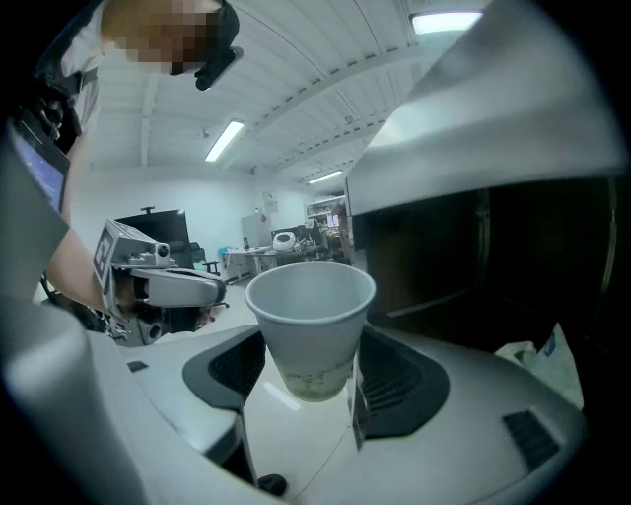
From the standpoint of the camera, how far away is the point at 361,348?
7.7 centimetres

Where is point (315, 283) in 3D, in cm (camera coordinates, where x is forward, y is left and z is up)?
(10.1, 0.1, -2.4)

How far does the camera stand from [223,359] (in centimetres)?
5.0

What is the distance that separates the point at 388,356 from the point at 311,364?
0.125ft

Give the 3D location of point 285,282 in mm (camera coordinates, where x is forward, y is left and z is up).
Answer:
(97, 21, -23)

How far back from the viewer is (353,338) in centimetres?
6.6

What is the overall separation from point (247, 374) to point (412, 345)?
8.6 cm

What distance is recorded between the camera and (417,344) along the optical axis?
0.05 metres

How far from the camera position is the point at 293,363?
0.212ft

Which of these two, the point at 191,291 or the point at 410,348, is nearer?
the point at 410,348

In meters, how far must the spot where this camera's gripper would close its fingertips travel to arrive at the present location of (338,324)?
0.06

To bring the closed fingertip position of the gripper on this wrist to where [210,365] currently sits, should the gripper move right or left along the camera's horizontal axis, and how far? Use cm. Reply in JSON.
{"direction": "left", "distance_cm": 3.5}

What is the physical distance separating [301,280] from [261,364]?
0.06 m

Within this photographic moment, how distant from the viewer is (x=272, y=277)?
0.09 meters

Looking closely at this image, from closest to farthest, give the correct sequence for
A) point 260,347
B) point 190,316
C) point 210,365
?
point 210,365 < point 260,347 < point 190,316

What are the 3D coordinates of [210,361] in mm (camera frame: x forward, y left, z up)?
(43, 42, -44)

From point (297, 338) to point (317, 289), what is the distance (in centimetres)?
4.6

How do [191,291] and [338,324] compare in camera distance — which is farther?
[191,291]

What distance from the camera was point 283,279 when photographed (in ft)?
0.32

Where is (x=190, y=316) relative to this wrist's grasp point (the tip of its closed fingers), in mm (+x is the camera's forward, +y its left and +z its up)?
(5, 116, -13)

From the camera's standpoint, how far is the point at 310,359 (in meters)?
0.06

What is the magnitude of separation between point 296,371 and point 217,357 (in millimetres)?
42

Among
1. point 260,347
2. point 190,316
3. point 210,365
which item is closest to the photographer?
point 210,365

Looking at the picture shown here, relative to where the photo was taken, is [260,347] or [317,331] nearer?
[317,331]

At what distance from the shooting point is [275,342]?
64 millimetres
